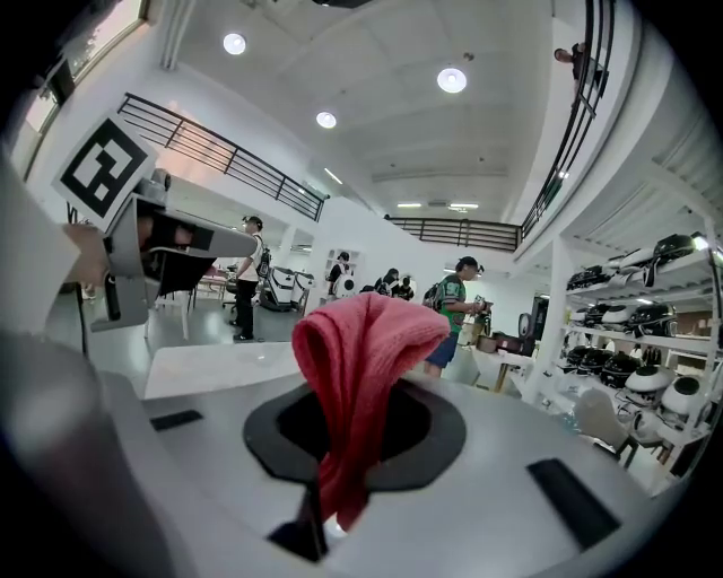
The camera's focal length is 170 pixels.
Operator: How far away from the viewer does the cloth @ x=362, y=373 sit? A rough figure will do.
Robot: 0.07 metres
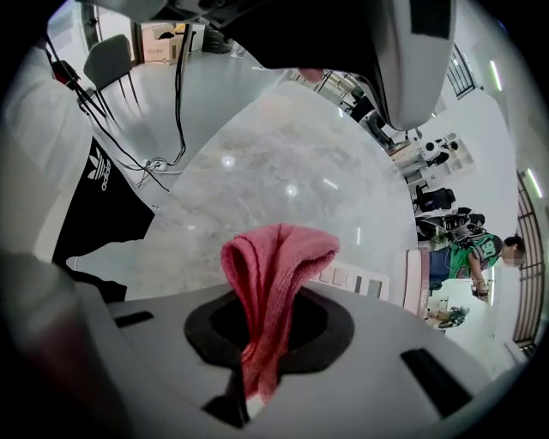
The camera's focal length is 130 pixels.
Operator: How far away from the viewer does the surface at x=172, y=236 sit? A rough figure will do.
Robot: 0.10 metres
